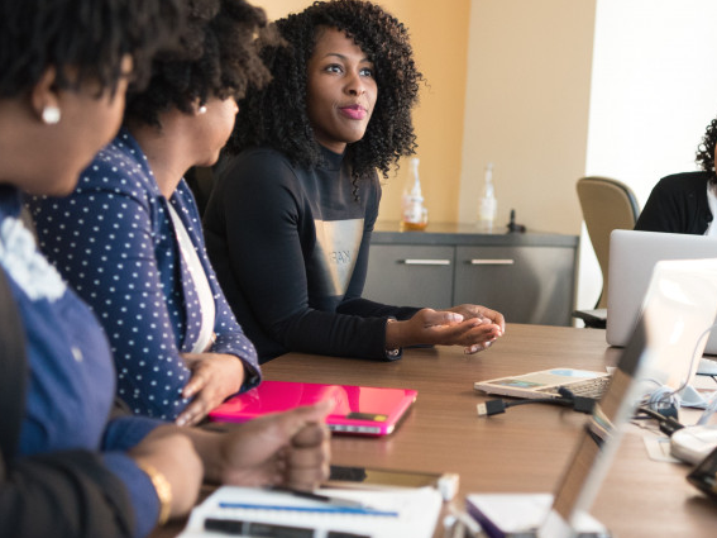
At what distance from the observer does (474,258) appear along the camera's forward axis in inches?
157

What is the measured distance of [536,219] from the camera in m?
4.38

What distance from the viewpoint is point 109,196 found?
131 centimetres

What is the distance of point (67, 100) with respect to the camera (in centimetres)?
85

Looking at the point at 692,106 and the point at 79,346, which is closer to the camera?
the point at 79,346

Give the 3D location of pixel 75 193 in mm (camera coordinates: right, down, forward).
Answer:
(-388, -104, 1301)

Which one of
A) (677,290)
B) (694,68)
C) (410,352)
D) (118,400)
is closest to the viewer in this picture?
(118,400)

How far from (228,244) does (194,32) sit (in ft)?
2.51

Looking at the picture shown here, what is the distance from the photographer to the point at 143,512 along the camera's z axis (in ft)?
2.76

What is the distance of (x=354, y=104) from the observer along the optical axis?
7.50ft

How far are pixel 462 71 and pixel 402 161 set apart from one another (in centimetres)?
54

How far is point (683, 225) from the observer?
9.82ft

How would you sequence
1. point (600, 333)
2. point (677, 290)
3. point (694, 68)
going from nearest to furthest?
point (677, 290), point (600, 333), point (694, 68)

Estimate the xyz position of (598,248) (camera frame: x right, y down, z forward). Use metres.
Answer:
(0.97, -0.08, 3.83)

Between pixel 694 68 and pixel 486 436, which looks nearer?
pixel 486 436

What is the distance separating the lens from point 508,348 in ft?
6.87

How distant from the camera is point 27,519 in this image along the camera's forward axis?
74 cm

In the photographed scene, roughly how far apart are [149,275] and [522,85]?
10.8ft

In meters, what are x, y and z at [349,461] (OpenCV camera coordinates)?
(-0.01, 0.24, 1.19)

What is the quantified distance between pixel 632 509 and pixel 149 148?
927 mm

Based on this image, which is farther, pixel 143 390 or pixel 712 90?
pixel 712 90

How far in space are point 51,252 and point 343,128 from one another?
1.12 metres

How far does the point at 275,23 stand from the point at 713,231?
4.96ft
